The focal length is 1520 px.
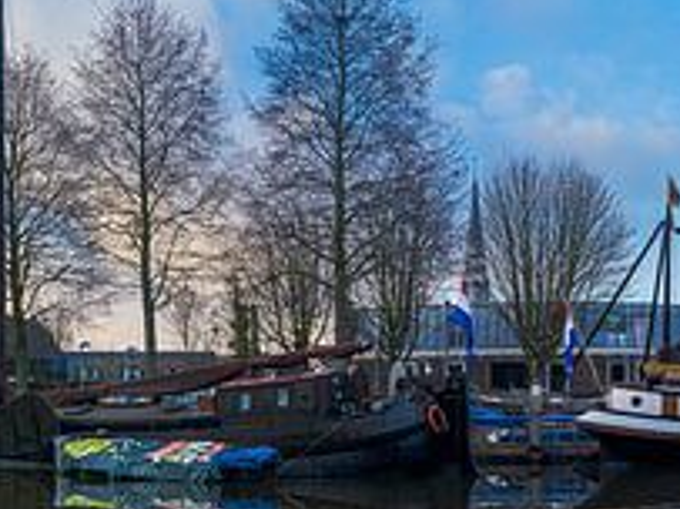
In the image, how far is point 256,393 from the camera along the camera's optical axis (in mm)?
32699

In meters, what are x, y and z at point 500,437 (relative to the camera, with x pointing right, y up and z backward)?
(3.67, -4.18, -34.88)

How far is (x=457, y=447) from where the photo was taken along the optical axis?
31701 mm

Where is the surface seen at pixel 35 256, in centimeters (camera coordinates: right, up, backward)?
(-701, -2, -3835)

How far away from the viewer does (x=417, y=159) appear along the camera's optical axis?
35.3 metres

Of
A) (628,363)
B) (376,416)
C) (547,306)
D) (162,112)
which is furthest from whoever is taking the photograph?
(628,363)

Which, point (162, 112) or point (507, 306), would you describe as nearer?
point (162, 112)

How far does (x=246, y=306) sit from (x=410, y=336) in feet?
13.6

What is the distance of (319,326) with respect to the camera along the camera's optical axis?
4431 centimetres

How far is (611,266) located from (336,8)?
1924cm

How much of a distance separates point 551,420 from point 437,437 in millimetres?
4717

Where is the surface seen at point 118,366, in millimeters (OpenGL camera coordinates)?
(-10643, -5565, -79960)

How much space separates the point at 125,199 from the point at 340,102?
18.8 ft

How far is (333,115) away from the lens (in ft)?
114

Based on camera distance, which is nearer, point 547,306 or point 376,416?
point 376,416

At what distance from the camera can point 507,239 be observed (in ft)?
165

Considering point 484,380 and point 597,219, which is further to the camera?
point 484,380

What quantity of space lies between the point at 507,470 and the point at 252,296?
8.90 meters

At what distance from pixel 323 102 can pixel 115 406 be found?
8.06m

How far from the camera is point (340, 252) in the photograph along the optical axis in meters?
33.9

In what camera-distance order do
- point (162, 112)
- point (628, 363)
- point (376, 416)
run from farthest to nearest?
point (628, 363)
point (162, 112)
point (376, 416)

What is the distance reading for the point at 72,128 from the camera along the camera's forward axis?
37.8 meters

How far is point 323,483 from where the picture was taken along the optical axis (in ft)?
99.1
